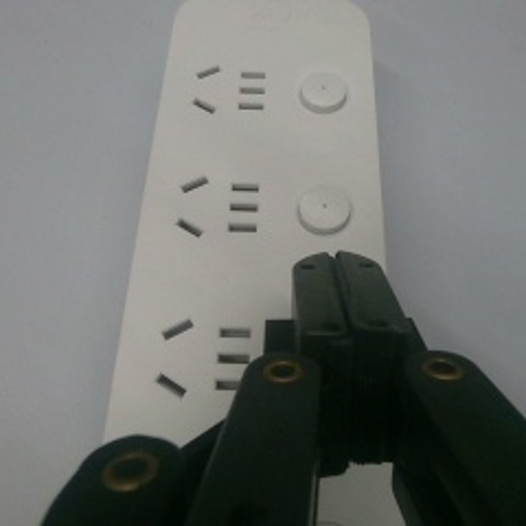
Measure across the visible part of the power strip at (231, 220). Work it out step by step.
True size ≈ 6.6 cm
Opposite edges: (144, 206), (382, 246)
Size in pixels = √((382 − 144)² + (246 − 206)²) = 241 px
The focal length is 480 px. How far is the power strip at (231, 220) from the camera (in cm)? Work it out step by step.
Depth = focal length × true size / size in pixels = 480 × 6.6 / 241 = 13.1 cm
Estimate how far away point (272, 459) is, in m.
0.055
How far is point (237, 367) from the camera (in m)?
0.114
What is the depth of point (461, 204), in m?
0.172
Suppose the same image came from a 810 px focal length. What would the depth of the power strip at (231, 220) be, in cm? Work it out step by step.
Depth = focal length × true size / size in pixels = 810 × 6.6 / 241 = 22.2 cm
